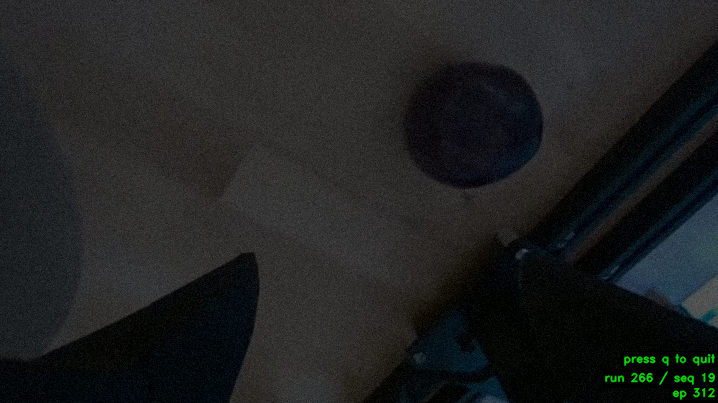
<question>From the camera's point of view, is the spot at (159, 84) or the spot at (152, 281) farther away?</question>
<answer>the spot at (152, 281)</answer>
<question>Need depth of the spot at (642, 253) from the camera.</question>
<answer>0.260 metres</answer>
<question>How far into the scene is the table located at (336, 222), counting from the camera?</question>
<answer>0.245 metres</answer>
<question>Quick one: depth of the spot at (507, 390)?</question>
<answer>0.238 metres</answer>
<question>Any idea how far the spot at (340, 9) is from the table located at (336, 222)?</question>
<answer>0.119 metres</answer>
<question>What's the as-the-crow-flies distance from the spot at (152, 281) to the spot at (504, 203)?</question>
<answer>0.229 metres</answer>
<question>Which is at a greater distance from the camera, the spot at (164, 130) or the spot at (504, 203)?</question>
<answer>the spot at (504, 203)</answer>
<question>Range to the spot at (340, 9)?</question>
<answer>0.190 metres</answer>
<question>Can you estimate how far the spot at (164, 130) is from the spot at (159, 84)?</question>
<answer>0.023 metres</answer>
